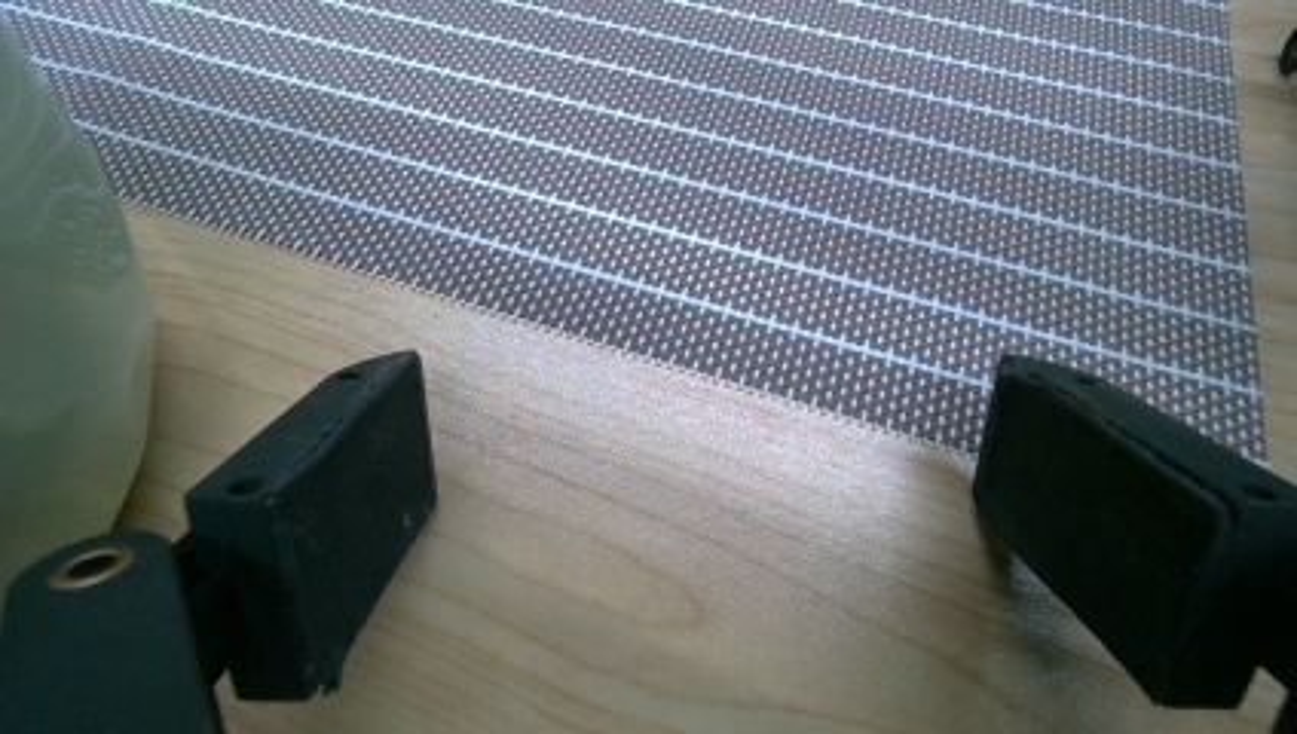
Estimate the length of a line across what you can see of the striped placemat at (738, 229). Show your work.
True span ≈ 19.0 cm
Opposite edges: (221, 229), (1243, 229)
Span in pixels = 1243 - 221 = 1022 px
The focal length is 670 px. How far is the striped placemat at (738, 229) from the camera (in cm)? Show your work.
Distance = focal length · true span / span in pixels = 670 · 19.0 / 1022 = 12.5 cm
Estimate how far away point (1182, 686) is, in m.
0.06
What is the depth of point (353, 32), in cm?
14.7
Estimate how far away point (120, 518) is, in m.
0.10
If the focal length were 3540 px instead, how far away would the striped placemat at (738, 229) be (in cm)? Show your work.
Distance = focal length · true span / span in pixels = 3540 · 19.0 / 1022 = 65.8 cm
